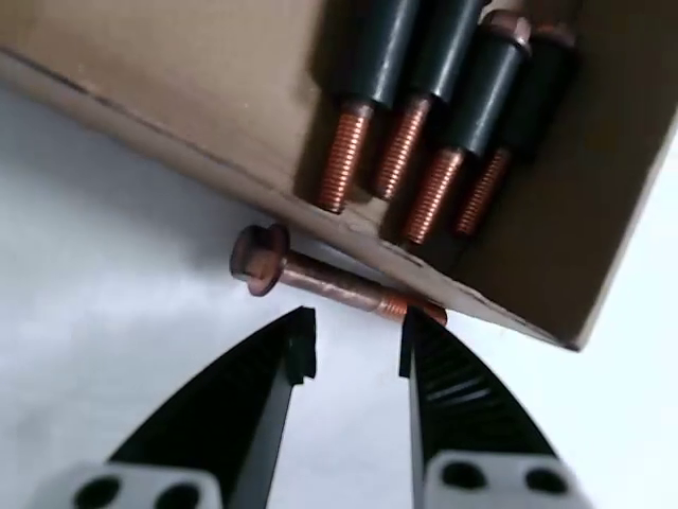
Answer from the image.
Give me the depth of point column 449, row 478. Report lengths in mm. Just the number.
76
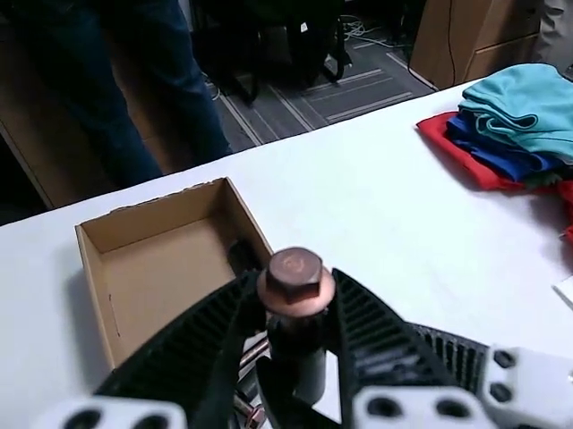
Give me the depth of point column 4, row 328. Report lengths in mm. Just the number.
374
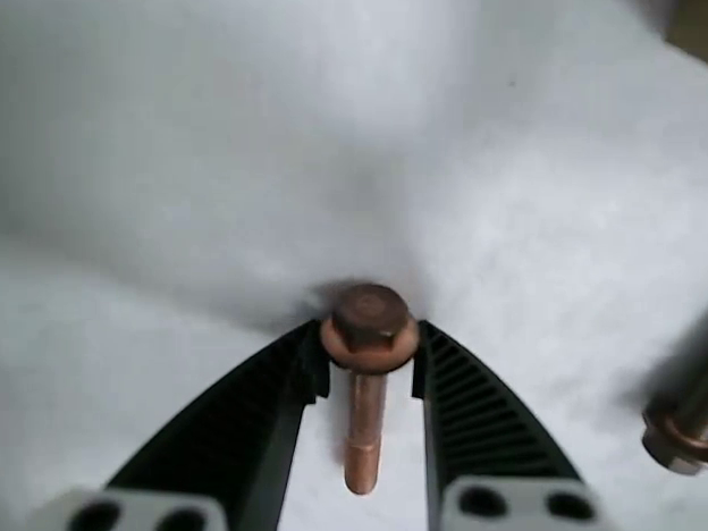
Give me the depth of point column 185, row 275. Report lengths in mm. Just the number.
130
